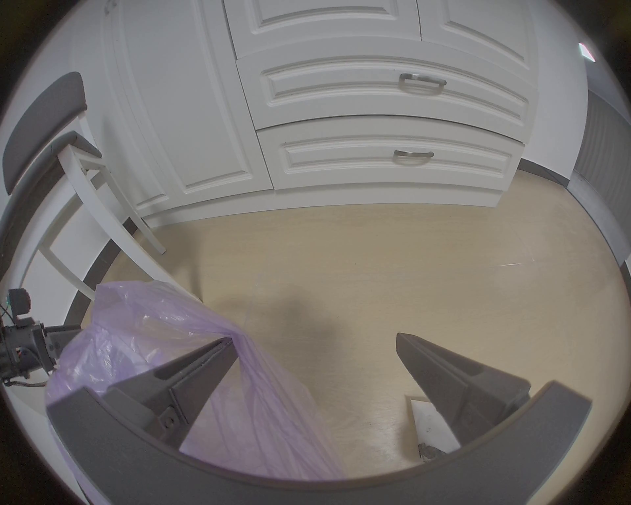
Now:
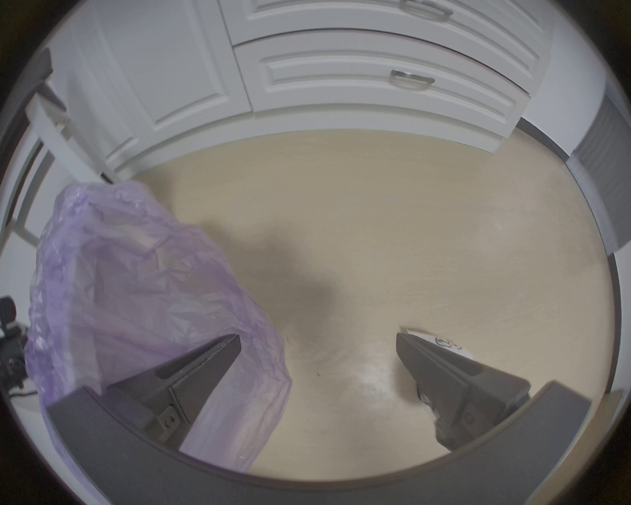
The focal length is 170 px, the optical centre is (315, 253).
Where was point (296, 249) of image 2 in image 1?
[312, 324]
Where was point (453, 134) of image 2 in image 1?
[454, 198]
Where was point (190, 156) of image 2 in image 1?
[216, 220]
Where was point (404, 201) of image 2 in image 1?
[410, 275]
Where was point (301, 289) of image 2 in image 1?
[315, 361]
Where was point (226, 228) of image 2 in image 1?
[249, 298]
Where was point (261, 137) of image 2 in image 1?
[281, 210]
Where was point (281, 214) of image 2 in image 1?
[298, 289]
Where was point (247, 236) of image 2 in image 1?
[267, 308]
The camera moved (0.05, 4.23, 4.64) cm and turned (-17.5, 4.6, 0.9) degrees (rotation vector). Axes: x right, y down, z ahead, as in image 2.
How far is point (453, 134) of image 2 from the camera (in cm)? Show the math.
In image 1: (454, 198)
Lens distortion: too large to triangulate
Depth ≈ 36.1 cm
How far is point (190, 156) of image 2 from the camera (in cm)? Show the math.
In image 1: (216, 220)
Lens distortion: too large to triangulate
Depth ≈ 45.4 cm
